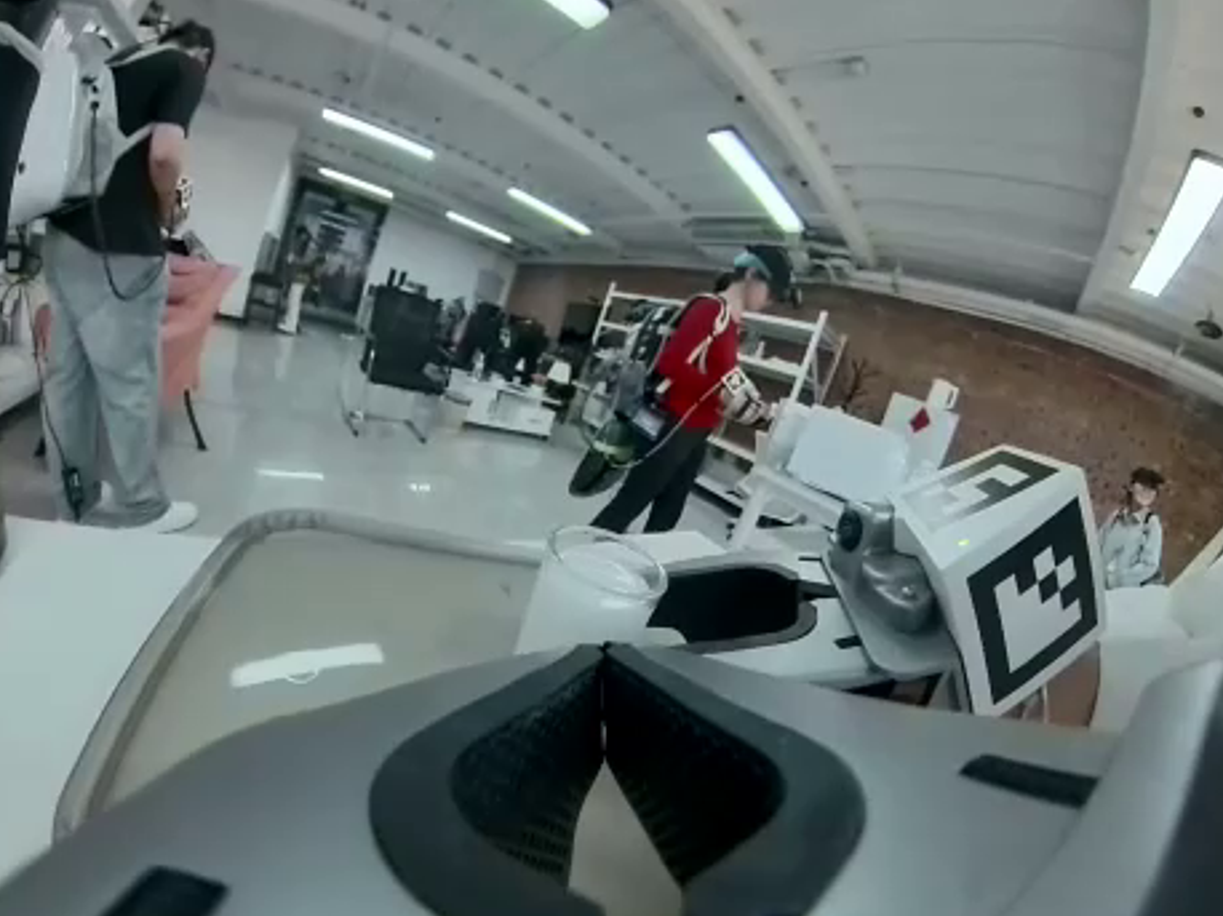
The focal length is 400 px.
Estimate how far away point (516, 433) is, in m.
3.91
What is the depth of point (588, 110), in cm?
289.4
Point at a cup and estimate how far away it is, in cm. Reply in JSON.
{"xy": [596, 588], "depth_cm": 16.3}
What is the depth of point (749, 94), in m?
1.85
